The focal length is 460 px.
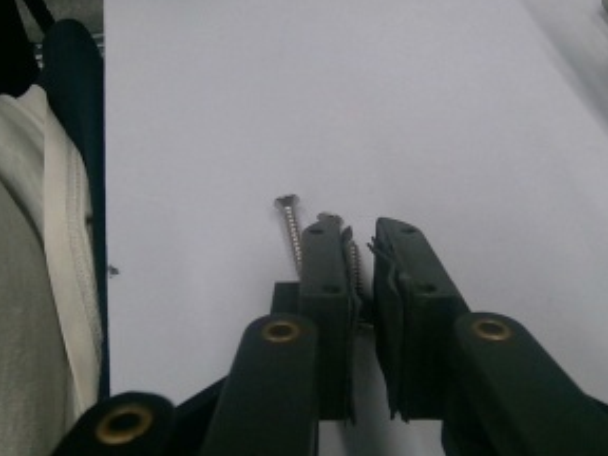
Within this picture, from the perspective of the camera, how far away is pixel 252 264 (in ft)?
0.391

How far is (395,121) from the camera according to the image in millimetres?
139

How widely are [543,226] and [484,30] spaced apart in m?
0.078

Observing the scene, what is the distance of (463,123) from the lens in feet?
0.448

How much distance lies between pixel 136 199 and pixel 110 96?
44 mm

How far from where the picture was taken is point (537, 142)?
0.431 feet

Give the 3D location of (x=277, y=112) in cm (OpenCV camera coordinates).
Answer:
(-0.8, -3.6, 14.4)

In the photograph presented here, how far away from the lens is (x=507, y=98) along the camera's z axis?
0.140 m

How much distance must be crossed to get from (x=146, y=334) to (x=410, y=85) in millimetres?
107

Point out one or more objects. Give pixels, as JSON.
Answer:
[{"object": "small screw", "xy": [355, 262]}]

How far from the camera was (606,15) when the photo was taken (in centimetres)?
15.6

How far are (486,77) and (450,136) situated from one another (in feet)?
0.093

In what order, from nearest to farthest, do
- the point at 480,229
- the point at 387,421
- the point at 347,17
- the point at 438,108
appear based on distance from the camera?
the point at 387,421, the point at 480,229, the point at 438,108, the point at 347,17

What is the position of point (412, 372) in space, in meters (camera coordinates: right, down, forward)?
(0.017, 0.022, 0.071)

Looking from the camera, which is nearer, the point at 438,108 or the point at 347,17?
the point at 438,108

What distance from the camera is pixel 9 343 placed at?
6.03 inches

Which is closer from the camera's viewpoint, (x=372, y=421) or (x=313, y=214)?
(x=372, y=421)

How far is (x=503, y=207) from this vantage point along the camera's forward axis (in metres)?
0.122
